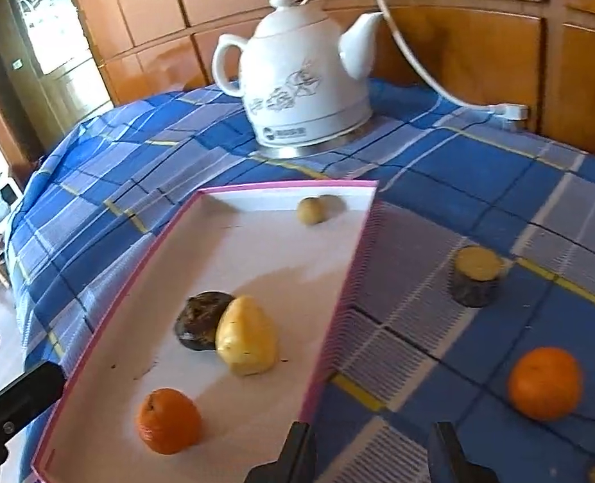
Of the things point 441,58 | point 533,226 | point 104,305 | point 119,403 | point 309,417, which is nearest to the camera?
point 309,417

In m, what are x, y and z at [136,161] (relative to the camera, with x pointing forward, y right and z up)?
(0.636, -0.279, 0.146)

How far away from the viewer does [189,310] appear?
0.262m

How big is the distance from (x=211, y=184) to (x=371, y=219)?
9.03 inches

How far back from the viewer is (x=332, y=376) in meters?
0.227

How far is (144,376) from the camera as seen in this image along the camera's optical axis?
0.875 feet

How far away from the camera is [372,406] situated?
20.6 centimetres

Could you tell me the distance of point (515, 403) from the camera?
17.0cm

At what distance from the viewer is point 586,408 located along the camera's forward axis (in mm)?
166

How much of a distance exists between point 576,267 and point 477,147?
188mm

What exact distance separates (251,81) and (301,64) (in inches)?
2.56

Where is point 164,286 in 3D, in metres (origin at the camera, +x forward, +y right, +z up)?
(0.337, -0.119, -0.035)

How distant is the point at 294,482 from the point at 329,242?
0.243 m

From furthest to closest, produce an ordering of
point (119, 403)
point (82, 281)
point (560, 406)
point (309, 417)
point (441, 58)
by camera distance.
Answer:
point (441, 58) > point (82, 281) > point (119, 403) > point (309, 417) > point (560, 406)

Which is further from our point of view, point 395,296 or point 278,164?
point 278,164

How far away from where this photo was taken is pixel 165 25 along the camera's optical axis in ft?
2.864

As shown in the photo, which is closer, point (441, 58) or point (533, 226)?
point (533, 226)

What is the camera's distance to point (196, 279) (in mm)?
331

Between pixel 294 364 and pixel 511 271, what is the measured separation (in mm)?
167

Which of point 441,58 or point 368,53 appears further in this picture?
point 441,58

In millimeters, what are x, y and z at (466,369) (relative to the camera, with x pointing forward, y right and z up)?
(208, 100, -74)

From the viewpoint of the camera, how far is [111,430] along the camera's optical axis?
0.780ft

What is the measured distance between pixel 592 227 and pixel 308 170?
0.931ft
